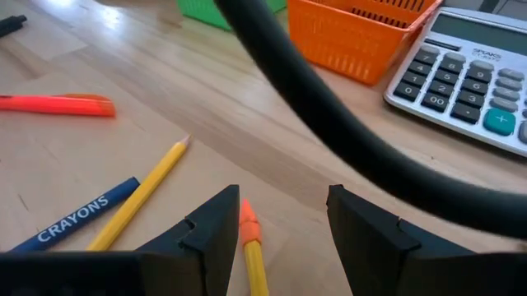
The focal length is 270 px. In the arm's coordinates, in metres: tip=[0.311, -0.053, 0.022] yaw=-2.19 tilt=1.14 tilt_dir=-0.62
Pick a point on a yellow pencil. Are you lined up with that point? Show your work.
Yellow pencil: pixel (128, 209)
Spot straight below the gripper: (280, 239)
Gap right in the picture ≈ -0.079 m
Gap up in the picture ≈ 0.010 m
Picture right, in the arm's axes = (cos(yaw), sin(yaw)) = (cos(-2.19), sin(-2.19)) = (-0.580, -0.814)
Picture up, in the arm's axes = (-sin(yaw), cos(yaw)) = (0.814, -0.580)
Move = gap right × picture right + gap up × picture up = -0.079 × (-0.580, -0.814) + 0.010 × (0.814, -0.580) = (0.054, 0.059) m
New position = tip + move = (0.311, -0.053) + (0.054, 0.059) = (0.365, 0.006) m
Length of the move = √(0.054² + 0.059²) = 0.080 m
Lined up (within 0.02 m)? 0.080 ≥ 0.02, so no
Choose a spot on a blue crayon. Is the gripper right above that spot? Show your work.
Blue crayon: pixel (81, 217)
Spot straight below the gripper: (280, 239)
Gap right in the picture ≈ -0.100 m
Gap up in the picture ≈ 0.004 m
Picture right, in the arm's axes = (cos(yaw), sin(yaw)) = (cos(-2.19), sin(-2.19)) = (-0.580, -0.814)
Picture up, in the arm's axes = (-sin(yaw), cos(yaw)) = (0.814, -0.580)
Move = gap right × picture right + gap up × picture up = -0.100 × (-0.580, -0.814) + 0.004 × (0.814, -0.580) = (0.061, 0.079) m
New position = tip + move = (0.311, -0.053) + (0.061, 0.079) = (0.372, 0.026) m
Length of the move = √(0.061² + 0.079²) = 0.100 m
Lined up (within 0.02 m)? 0.100 ≥ 0.02, so no
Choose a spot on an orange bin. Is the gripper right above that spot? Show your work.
Orange bin: pixel (352, 34)
Spot straight below the gripper: (280, 239)
Gap right in the picture ≈ 0.062 m
Gap up in the picture ≈ 0.155 m
Picture right, in the arm's axes = (cos(yaw), sin(yaw)) = (cos(-2.19), sin(-2.19)) = (-0.580, -0.814)
Picture up, in the arm's axes = (-sin(yaw), cos(yaw)) = (0.814, -0.580)
Move = gap right × picture right + gap up × picture up = 0.062 × (-0.580, -0.814) + 0.155 × (0.814, -0.580) = (0.090, -0.140) m
New position = tip + move = (0.311, -0.053) + (0.090, -0.140) = (0.401, -0.193) m
Length of the move = √(0.090² + (-0.140)²) = 0.166 m
Lined up (within 0.02 m)? 0.166 ≥ 0.02, so no
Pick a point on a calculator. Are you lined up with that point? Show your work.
Calculator: pixel (458, 85)
Spot straight below the gripper: (280, 239)
Gap right in the picture ≈ 0.150 m
Gap up in the picture ≈ 0.127 m
Picture right, in the arm's axes = (cos(yaw), sin(yaw)) = (cos(-2.19), sin(-2.19)) = (-0.580, -0.814)
Picture up, in the arm's axes = (-sin(yaw), cos(yaw)) = (0.814, -0.580)
Move = gap right × picture right + gap up × picture up = 0.150 × (-0.580, -0.814) + 0.127 × (0.814, -0.580) = (0.016, -0.196) m
New position = tip + move = (0.311, -0.053) + (0.016, -0.196) = (0.327, -0.249) m
Length of the move = √(0.016² + (-0.196)²) = 0.197 m
Lined up (within 0.02 m)? 0.197 ≥ 0.02, so no
